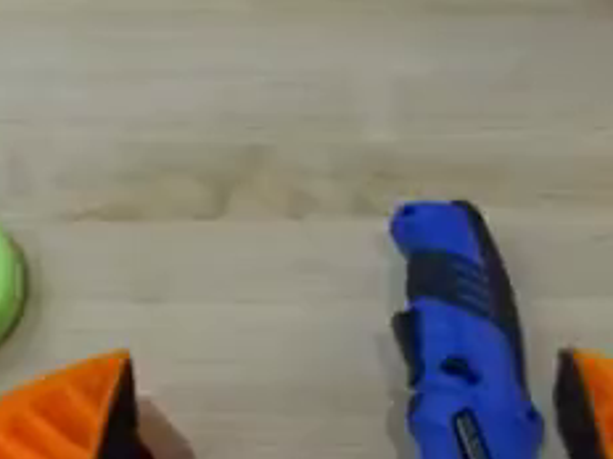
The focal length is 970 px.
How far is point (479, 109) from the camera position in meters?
0.509

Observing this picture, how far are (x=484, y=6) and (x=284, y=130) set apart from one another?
0.443 ft

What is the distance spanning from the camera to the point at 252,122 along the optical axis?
51.8 cm

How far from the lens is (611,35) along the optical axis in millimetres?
526

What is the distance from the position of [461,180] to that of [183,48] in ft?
0.573

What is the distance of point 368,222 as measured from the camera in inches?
18.92

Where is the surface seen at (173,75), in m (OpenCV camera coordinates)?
(-0.073, -0.084, 0.540)

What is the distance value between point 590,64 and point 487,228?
0.133 metres

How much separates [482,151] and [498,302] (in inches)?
4.21

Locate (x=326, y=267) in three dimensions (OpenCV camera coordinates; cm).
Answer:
(1.0, 1.9, 47.0)

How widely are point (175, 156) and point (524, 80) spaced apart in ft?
0.617

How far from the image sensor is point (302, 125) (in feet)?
1.688

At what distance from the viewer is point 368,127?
1.672 ft

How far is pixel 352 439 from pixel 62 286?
0.164 meters

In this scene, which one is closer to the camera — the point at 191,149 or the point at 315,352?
the point at 315,352

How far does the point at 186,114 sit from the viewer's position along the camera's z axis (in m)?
0.525

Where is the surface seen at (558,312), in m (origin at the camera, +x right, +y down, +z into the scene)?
(0.118, 0.039, 0.447)

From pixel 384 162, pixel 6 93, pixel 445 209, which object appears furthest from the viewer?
pixel 6 93

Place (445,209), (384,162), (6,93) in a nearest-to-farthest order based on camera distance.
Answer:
(445,209)
(384,162)
(6,93)

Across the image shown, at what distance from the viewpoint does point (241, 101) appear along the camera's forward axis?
0.526 metres

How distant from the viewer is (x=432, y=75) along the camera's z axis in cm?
52.4
